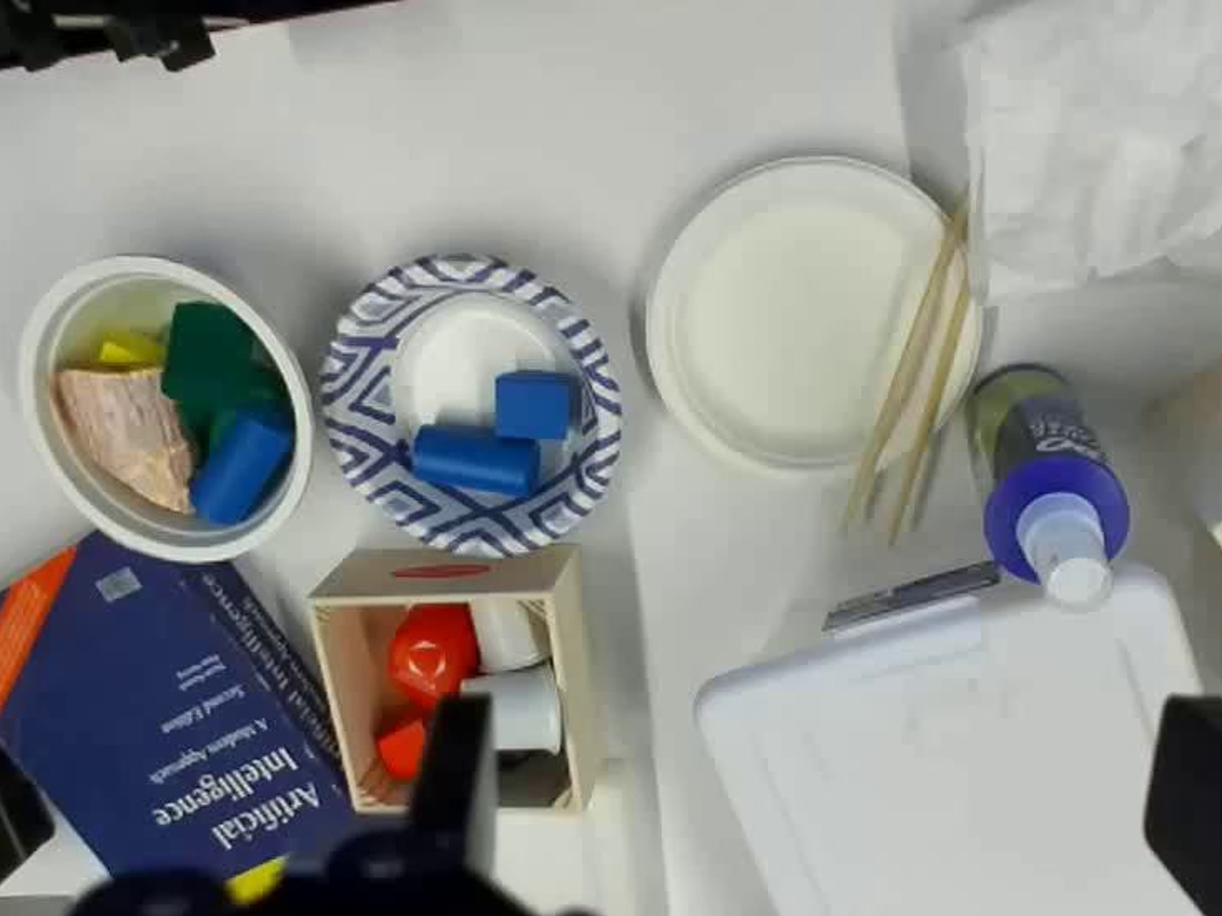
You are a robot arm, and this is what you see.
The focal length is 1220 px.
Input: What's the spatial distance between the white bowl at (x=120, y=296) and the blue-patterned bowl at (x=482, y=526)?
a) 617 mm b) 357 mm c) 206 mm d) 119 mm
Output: c
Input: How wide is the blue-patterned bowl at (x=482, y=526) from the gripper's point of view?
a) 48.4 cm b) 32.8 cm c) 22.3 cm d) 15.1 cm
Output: d
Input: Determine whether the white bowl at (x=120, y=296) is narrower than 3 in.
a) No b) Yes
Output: a
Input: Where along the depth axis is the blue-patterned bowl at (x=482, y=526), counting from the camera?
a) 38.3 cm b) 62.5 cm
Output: b
